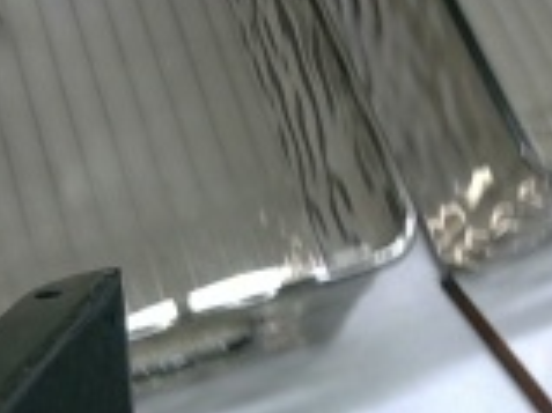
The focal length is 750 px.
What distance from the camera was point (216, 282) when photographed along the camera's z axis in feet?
0.729

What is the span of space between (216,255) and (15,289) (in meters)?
0.057

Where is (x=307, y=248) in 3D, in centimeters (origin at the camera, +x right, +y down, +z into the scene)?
(1.0, 1.3, 22.8)

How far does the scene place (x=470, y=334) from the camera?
0.224 metres

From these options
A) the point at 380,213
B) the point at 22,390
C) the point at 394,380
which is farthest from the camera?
the point at 394,380

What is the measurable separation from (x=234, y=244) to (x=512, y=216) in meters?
0.082

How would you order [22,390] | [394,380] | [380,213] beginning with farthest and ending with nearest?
[394,380] > [380,213] > [22,390]

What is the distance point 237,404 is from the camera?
0.211 m

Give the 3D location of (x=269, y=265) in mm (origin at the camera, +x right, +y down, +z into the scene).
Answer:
(-1, 18, 225)

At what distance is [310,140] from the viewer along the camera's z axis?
0.680 ft

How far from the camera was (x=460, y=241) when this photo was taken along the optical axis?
22.0cm

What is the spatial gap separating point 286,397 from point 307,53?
3.76 inches

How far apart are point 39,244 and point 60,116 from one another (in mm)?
42

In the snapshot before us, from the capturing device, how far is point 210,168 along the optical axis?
237 millimetres

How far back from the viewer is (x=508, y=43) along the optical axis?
0.266m

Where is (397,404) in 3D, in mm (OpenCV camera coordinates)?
(36, 58, 214)

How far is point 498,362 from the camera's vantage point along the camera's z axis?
221mm

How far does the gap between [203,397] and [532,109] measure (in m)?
0.147

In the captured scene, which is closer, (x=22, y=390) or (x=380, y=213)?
(x=22, y=390)

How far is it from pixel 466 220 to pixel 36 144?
131 millimetres

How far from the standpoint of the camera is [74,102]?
243 mm

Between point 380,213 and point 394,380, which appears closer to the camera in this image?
point 380,213
